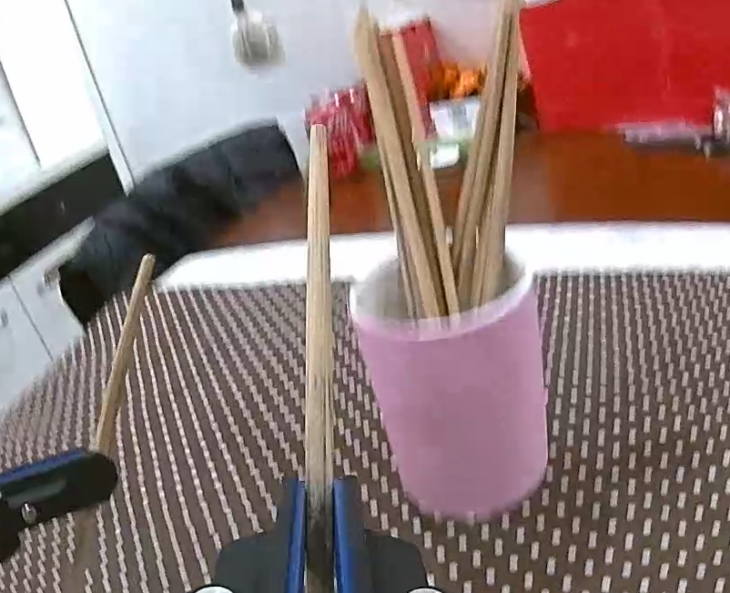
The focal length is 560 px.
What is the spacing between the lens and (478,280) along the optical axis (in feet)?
0.82

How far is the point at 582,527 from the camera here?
0.23 meters

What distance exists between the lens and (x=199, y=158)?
2.778 ft

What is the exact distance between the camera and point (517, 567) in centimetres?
21.9

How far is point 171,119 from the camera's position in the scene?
4.170 feet

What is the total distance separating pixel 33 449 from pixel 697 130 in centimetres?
85.6

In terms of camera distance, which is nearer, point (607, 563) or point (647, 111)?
point (607, 563)

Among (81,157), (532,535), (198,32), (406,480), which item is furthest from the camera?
(81,157)

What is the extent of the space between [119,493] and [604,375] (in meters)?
0.31

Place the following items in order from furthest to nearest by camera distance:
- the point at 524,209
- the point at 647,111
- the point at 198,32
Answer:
1. the point at 198,32
2. the point at 647,111
3. the point at 524,209

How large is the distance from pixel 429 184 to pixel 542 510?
0.16 m

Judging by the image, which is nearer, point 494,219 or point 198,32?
point 494,219

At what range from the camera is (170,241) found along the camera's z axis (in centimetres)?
76.3

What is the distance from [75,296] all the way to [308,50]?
68.8cm

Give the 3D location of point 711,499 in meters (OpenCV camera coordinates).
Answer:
(0.164, 0.089, 0.214)

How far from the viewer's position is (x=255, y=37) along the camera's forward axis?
108.8cm

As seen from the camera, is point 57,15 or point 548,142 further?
point 57,15

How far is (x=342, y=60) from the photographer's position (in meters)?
1.05

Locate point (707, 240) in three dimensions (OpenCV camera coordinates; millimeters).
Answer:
(288, -53, 408)

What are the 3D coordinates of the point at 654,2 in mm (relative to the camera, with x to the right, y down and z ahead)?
(401, -410, 619)

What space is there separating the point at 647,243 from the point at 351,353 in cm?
26.3

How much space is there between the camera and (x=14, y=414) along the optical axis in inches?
17.39
